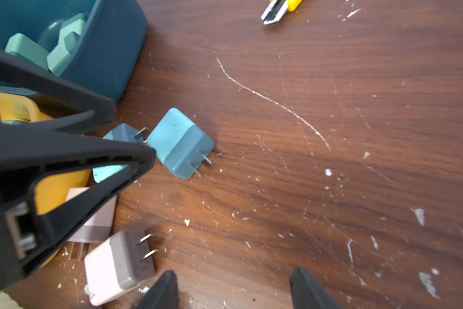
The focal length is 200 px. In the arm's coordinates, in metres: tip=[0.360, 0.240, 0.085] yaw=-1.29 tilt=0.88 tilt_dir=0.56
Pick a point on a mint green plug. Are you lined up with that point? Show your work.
Mint green plug: pixel (22, 47)
Going straight down, the gripper lands at: (256, 271)
Gap right in the picture ≈ -0.295 m
Gap up in the picture ≈ 0.250 m
Picture right, in the arm's axes = (cos(yaw), sin(yaw)) = (cos(-1.29), sin(-1.29)) = (0.277, -0.961)
Picture up, in the arm's axes = (-sin(yaw), cos(yaw)) = (0.961, 0.277)
Move = gap right * picture right + gap up * picture up = -0.295 * (0.277, -0.961) + 0.250 * (0.961, 0.277) = (0.159, 0.353) m
Target = tip + move = (0.360, 0.240) + (0.159, 0.353) = (0.519, 0.593) m
Distance to move = sqrt(0.159^2 + 0.353^2) = 0.387 m
Lined up (within 0.02 m)? 0.387 >= 0.02, so no
